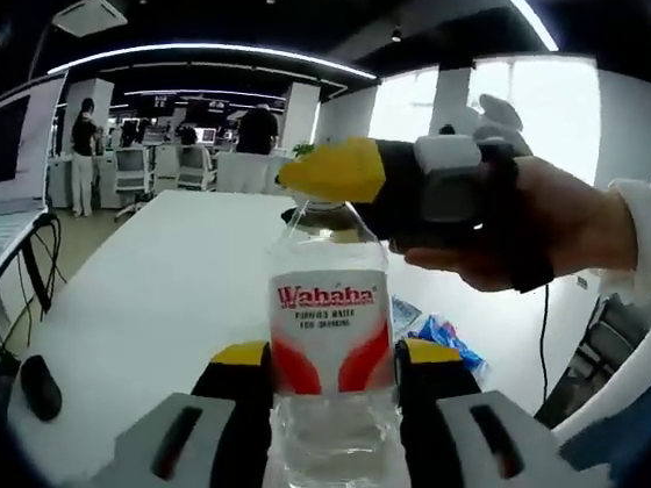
**Question:** The spot at pixel 321,121 farther than the spot at pixel 381,99 by, in centimetres? Round it.
**Answer:** 207 centimetres.

**Question:** The spot at pixel 462,103 farther than the spot at pixel 167,219 by, in centimetres? Round it.
**Answer:** 174 centimetres.

**Question:** The spot at pixel 387,94 farther than the spot at pixel 488,81 by, in centimetres? Round it.
**Answer:** 192 centimetres.

**Question:** The spot at pixel 357,256 is how far from the camera, in centimetres? Round it.
**Answer:** 11 centimetres.

